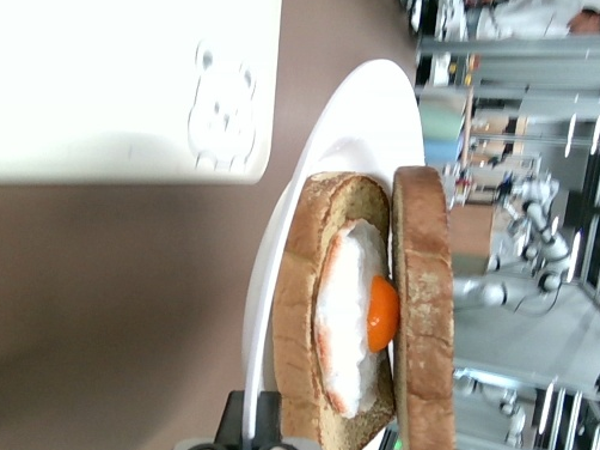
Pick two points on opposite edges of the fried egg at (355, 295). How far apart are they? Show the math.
True span ≈ 8.8 cm
Endpoints: (355, 220), (355, 414)
Span in pixels = 414 - 220 = 194 px
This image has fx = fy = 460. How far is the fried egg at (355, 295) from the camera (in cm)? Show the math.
Depth = focal length × true span / span in pixels = 460 × 8.8 / 194 = 20.9 cm
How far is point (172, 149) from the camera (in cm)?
33.8
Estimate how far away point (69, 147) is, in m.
0.254
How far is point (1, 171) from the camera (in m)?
0.220
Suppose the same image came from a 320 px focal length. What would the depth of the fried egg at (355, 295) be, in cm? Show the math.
Depth = focal length × true span / span in pixels = 320 × 8.8 / 194 = 14.5 cm
